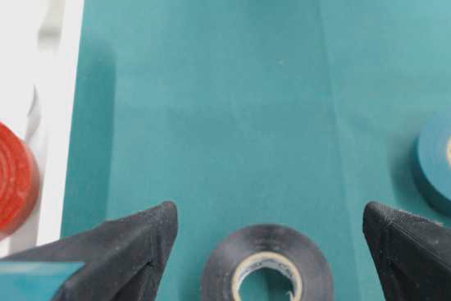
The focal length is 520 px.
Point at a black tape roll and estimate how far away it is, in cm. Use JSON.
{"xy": [274, 246], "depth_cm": 28.5}
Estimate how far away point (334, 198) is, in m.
0.316
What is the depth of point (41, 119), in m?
0.331
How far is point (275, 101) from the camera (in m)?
0.344
